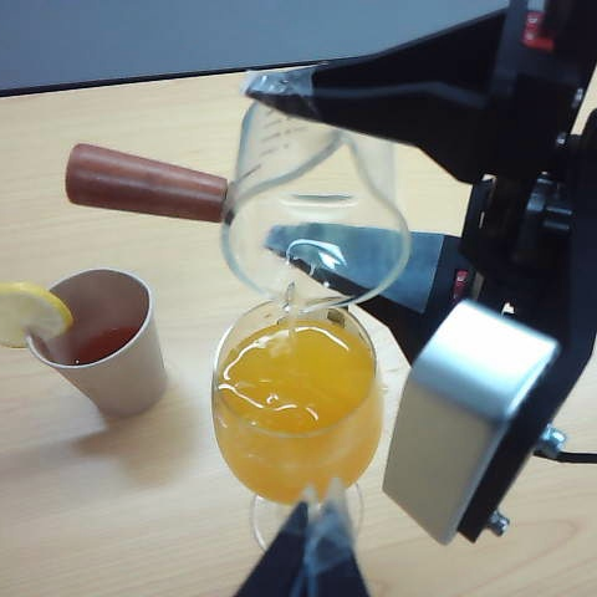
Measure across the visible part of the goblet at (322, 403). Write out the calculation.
Actual size ≈ 7.0 cm
Edge pixels: (212, 403), (382, 403)
Size in the image = 382 - 212 = 170 px
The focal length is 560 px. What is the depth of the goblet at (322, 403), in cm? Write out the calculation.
Depth = focal length * actual size / size in the image = 560 * 7.0 / 170 = 23.1 cm
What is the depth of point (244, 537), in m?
0.372
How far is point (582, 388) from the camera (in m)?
0.453
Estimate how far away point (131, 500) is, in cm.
38.2
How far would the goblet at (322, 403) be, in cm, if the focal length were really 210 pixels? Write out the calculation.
Depth = focal length * actual size / size in the image = 210 * 7.0 / 170 = 8.6 cm
